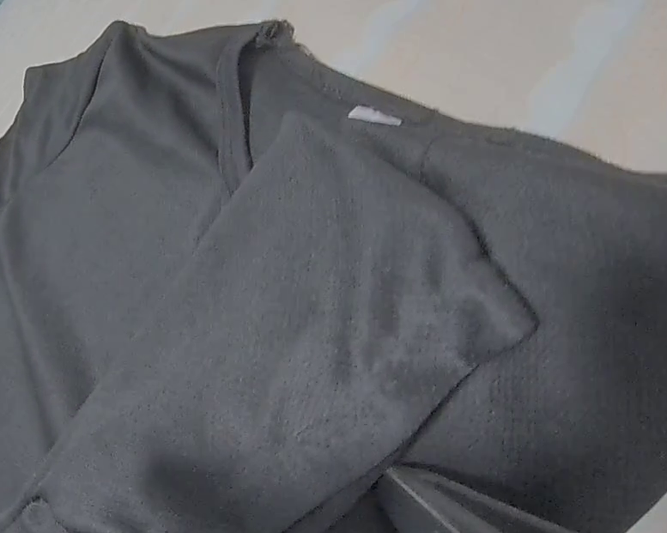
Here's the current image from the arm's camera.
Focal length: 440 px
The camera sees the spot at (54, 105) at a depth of 27.3 cm.
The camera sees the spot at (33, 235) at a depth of 21.7 cm.
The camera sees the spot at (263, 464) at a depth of 11.0 cm.
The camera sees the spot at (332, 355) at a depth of 11.6 cm.
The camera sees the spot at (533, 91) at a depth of 13.4 cm.
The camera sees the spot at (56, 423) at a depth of 15.2 cm.
